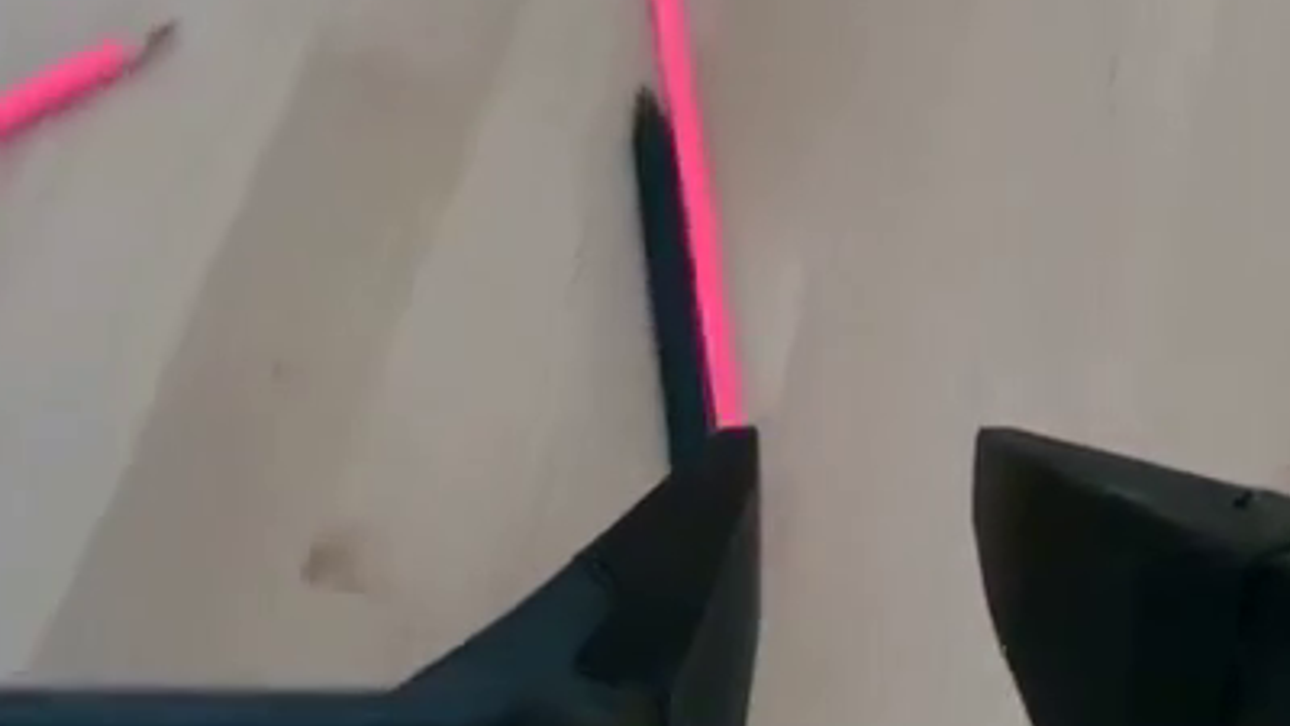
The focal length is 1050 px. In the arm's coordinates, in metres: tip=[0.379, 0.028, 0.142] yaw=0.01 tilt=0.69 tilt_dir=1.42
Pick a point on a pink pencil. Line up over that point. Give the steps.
Pink pencil: at (69, 82)
Going straight down, the gripper lands at: (738, 590)
Gap right in the picture ~ -0.169 m
Gap up in the picture ~ 0.118 m
Picture right, in the arm's axes = (cos(yaw), sin(yaw)) = (cos(0.01), sin(0.01)) = (1.000, 0.010)
Picture up, in the arm's axes = (-sin(yaw), cos(yaw)) = (-0.010, 1.000)
Move = gap right * picture right + gap up * picture up = -0.169 * (1.000, 0.010) + 0.118 * (-0.010, 1.000) = (-0.170, 0.116) m
Target = tip + move = (0.379, 0.028) + (-0.170, 0.116) = (0.209, 0.144) m
Distance to move = sqrt((-0.170)**2 + 0.116**2) = 0.206 m
Lined up before the move (within 0.02 m)? 0.206 >= 0.02, so no
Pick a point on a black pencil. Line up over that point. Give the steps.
Black pencil: at (662, 221)
Going straight down, the gripper lands at: (738, 590)
Gap right in the picture ~ -0.022 m
Gap up in the picture ~ 0.091 m
Picture right, in the arm's axes = (cos(yaw), sin(yaw)) = (cos(0.01), sin(0.01)) = (1.000, 0.010)
Picture up, in the arm's axes = (-sin(yaw), cos(yaw)) = (-0.010, 1.000)
Move = gap right * picture right + gap up * picture up = -0.022 * (1.000, 0.010) + 0.091 * (-0.010, 1.000) = (-0.023, 0.091) m
Target = tip + move = (0.379, 0.028) + (-0.023, 0.091) = (0.356, 0.119) m
Distance to move = sqrt((-0.023)**2 + 0.091**2) = 0.094 m
Lined up before the move (within 0.02 m)? 0.094 >= 0.02, so no
